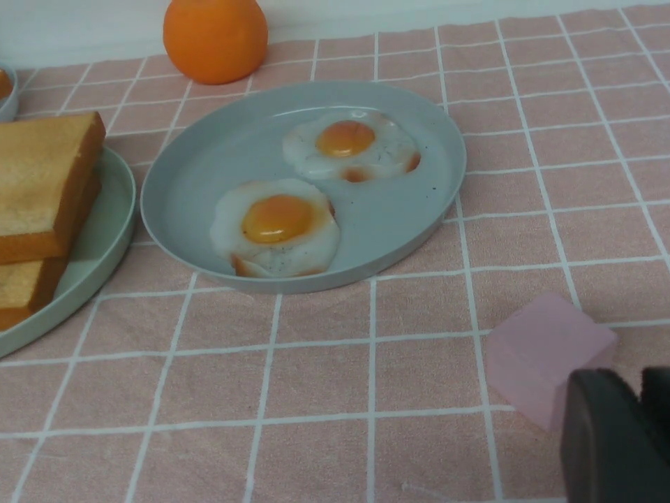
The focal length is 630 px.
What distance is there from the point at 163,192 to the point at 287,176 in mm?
73

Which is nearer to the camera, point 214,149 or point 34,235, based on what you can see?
point 34,235

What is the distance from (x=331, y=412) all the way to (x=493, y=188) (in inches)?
6.53

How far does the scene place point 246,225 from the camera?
1.153 ft

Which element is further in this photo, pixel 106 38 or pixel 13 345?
pixel 106 38

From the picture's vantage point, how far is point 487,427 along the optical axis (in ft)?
0.82

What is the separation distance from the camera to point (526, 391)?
0.785ft

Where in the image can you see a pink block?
(541, 350)

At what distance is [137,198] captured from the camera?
15.67 inches

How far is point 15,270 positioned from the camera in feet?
1.11

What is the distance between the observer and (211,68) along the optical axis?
474 millimetres

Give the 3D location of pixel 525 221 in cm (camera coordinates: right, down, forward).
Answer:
(10.2, -1.6, 33.4)

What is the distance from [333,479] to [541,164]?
22.0 cm

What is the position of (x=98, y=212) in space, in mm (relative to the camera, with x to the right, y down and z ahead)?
(-140, -23, 388)

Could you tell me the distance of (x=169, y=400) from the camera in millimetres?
286

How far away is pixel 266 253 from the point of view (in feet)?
1.09

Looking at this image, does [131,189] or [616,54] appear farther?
[616,54]

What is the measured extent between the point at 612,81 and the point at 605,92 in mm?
16
